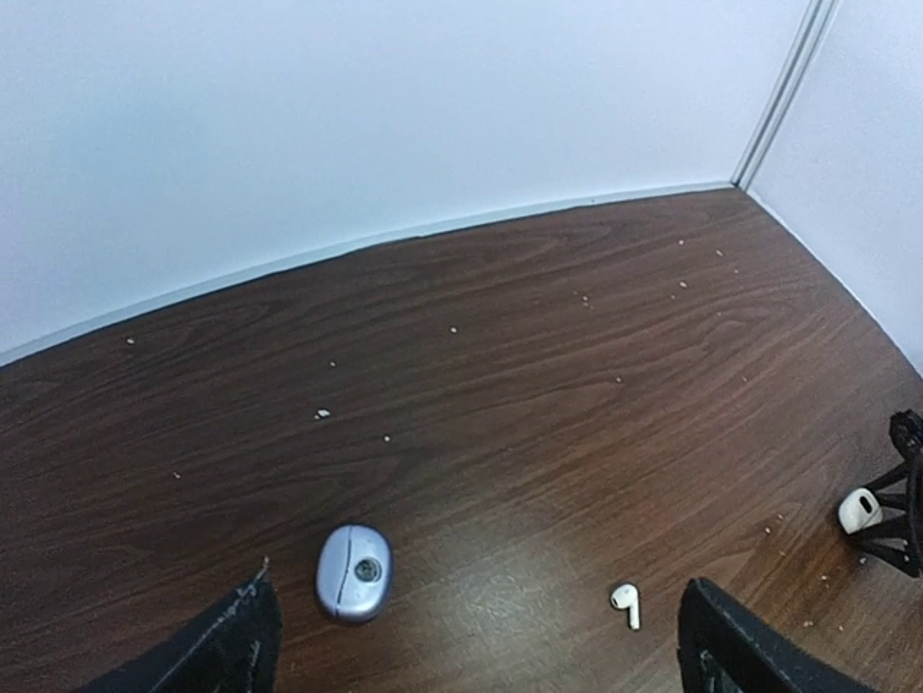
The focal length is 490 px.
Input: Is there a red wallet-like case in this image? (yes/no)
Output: No.
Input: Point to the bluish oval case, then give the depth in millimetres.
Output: (354, 572), 272 millimeters
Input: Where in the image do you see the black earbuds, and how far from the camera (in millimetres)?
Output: Not found.
